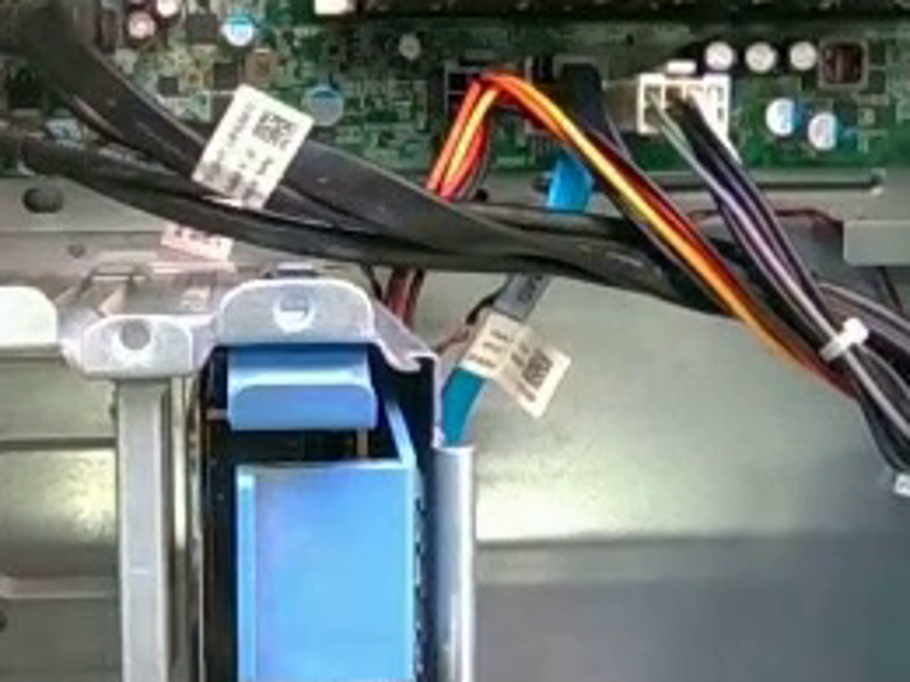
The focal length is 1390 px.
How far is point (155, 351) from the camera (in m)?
0.158
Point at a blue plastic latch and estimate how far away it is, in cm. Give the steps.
Location: (323, 529)
Edges: (236, 549), (418, 549)
Apparent size = 418 - 236 = 182 px
Real size ≈ 2.1 cm
Distance from the camera = focal length · real size / apparent size = 1390 · 2.1 / 182 = 16.0 cm
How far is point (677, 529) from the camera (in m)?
0.327
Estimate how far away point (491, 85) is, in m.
0.268
